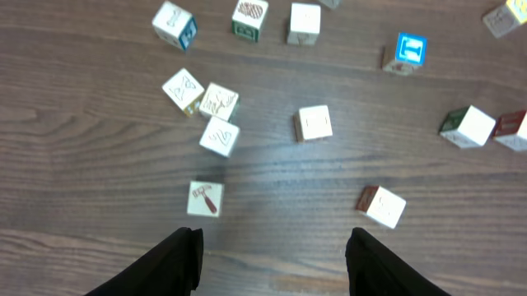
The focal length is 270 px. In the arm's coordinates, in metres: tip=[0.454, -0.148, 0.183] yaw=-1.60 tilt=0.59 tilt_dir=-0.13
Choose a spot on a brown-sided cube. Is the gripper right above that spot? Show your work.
Brown-sided cube: pixel (381, 205)
Where the gripper would land: (249, 204)
Error right in the image ≈ 0.126 m
Error up in the image ≈ 0.002 m
Image right, in the arm's axes = (cos(yaw), sin(yaw)) = (cos(-1.60), sin(-1.60)) = (-0.029, -1.000)
Image up, in the arm's axes = (-sin(yaw), cos(yaw)) = (1.000, -0.029)
Move = error right × image right + error up × image up = 0.126 × (-0.029, -1.000) + 0.002 × (1.000, -0.029) = (-0.002, -0.126) m
Goal = tip + move = (0.454, -0.148) + (-0.002, -0.126) = (0.452, -0.274) m
Length of the move = √((-0.002)² + (-0.126)²) = 0.126 m
Lined up (within 0.02 m)? 0.126 ≥ 0.02, so no
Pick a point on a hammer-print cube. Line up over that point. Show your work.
Hammer-print cube: pixel (204, 198)
Where the gripper would land: (249, 204)
Error right in the image ≈ -0.043 m
Error up in the image ≈ 0.007 m
Image right, in the arm's axes = (cos(yaw), sin(yaw)) = (cos(-1.60), sin(-1.60)) = (-0.029, -1.000)
Image up, in the arm's axes = (-sin(yaw), cos(yaw)) = (1.000, -0.029)
Move = error right × image right + error up × image up = -0.043 × (-0.029, -1.000) + 0.007 × (1.000, -0.029) = (0.008, 0.043) m
Goal = tip + move = (0.454, -0.148) + (0.008, 0.043) = (0.462, -0.105) m
Length of the move = √(0.008² + 0.043²) = 0.044 m
Lined up to begin with (within 0.02 m)? 0.044 ≥ 0.02, so no
